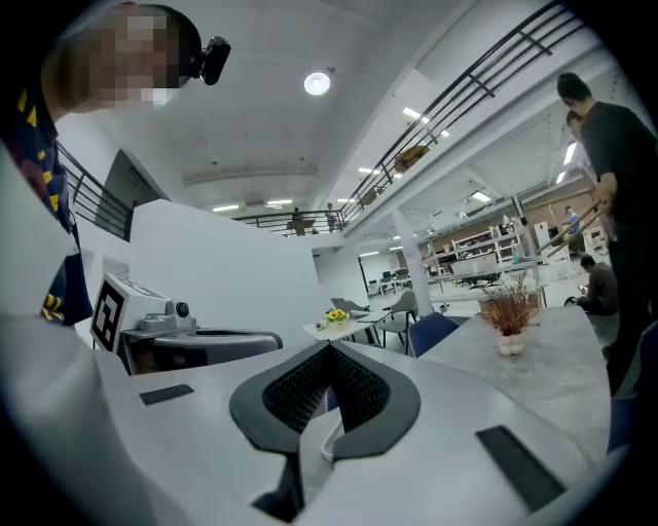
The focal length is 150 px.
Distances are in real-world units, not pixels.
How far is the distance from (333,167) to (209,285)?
5116 mm

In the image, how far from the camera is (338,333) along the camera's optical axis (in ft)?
3.861

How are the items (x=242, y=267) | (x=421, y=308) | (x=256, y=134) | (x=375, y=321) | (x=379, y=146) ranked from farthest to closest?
(x=379, y=146) > (x=256, y=134) > (x=421, y=308) > (x=242, y=267) > (x=375, y=321)

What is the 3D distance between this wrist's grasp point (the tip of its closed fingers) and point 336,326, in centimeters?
125.7

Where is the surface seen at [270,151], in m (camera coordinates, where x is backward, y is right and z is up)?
(-4.358, -2.001, 3.904)

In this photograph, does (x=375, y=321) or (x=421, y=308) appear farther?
(x=421, y=308)

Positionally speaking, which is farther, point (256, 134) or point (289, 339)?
point (256, 134)

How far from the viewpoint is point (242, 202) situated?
237.56 inches

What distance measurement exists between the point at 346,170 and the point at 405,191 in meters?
3.321

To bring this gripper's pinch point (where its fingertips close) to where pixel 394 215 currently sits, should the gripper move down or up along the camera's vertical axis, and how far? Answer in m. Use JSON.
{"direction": "up", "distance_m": 1.165}

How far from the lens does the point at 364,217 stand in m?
3.932

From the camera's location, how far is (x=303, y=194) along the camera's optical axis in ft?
22.264

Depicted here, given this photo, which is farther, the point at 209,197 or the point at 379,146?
the point at 209,197

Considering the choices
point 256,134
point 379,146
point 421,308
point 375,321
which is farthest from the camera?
point 379,146

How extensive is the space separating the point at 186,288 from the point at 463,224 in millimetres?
4514

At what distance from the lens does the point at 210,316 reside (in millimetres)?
1958

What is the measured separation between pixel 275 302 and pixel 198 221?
76.40 inches

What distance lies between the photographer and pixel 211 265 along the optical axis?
83.82 inches

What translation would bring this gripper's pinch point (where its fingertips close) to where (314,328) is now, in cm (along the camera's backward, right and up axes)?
(-136.1, -15.2, -55.1)

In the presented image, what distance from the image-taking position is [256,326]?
2.320m

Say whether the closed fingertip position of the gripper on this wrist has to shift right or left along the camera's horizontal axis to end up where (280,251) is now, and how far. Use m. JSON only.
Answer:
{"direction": "left", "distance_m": 0.949}

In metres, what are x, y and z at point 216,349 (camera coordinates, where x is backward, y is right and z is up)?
(-0.089, -0.082, -0.060)

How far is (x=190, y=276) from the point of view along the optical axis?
191.3cm

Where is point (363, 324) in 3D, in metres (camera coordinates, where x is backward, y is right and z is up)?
(-1.283, 0.286, -0.494)

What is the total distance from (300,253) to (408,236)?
220.4 centimetres

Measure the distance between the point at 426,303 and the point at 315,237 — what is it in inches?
134.68

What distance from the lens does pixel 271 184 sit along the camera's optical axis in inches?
222.23
